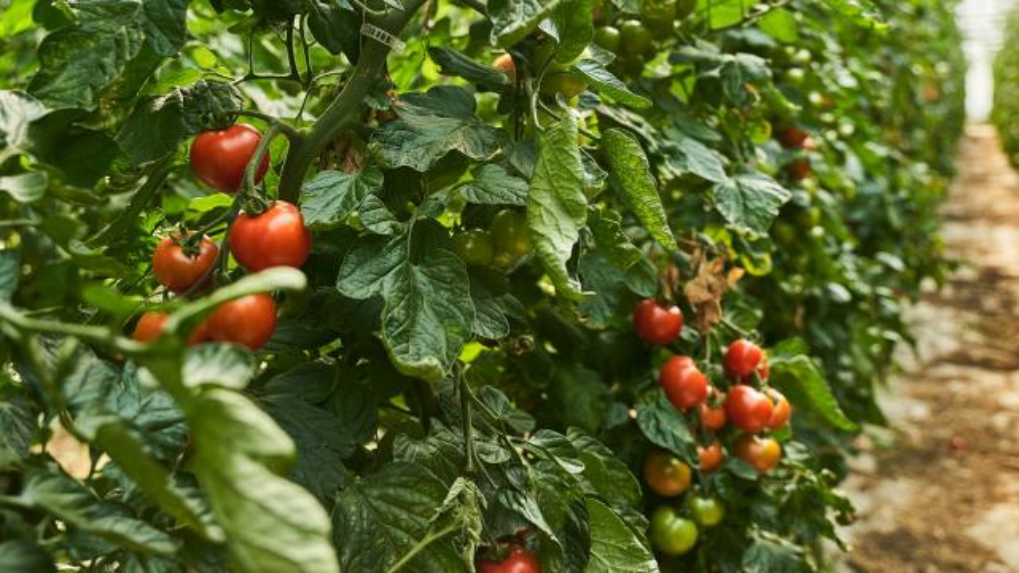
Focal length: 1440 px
1. how far between the green leaf seen at (558, 204) and the red tomato seen at (271, 237)
[A] 10.7 cm [B] 22.2 cm
[B] 22.2 cm
2. How much further from the camera does pixel (532, 279) appear to be than the red tomato seen at (271, 237)?
[A] 99.7 cm [B] 60.1 cm
[B] 60.1 cm
3. Camera-to-pixel (69, 282) range?
[A] 202.6 cm [B] 97.6 cm [C] 47.0 cm [D] 420.7 cm
[B] 97.6 cm
4. Could you estimate how far the green leaf seen at (558, 204) is from the camera?
[A] 229.7 cm [B] 112.1 cm
[B] 112.1 cm
5. Tell me how far it is between pixel (352, 26) and pixel (556, 148).
[A] 11.8 cm [B] 6.8 cm [C] 20.7 cm [D] 36.3 cm
[C] 20.7 cm
6. What's the distance from my viewpoint to pixel (352, 26)?
[A] 558.3 cm [B] 1206.0 cm [C] 119.6 cm [D] 258.4 cm
[C] 119.6 cm
7. the camera and pixel (556, 148) less than 250 cm apart?
[A] Yes [B] No
[A] Yes
